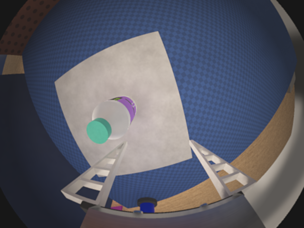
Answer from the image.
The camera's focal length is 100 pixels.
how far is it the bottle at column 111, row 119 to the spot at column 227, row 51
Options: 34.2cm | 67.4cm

34.2cm

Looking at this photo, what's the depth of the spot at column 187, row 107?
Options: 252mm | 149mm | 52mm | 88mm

252mm

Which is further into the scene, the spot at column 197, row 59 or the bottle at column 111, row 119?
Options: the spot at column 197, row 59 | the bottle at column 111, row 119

the spot at column 197, row 59

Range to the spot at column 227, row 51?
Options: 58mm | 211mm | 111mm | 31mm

211mm

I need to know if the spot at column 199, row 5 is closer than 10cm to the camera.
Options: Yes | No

No

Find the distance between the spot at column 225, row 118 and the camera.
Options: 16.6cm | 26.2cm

26.2cm

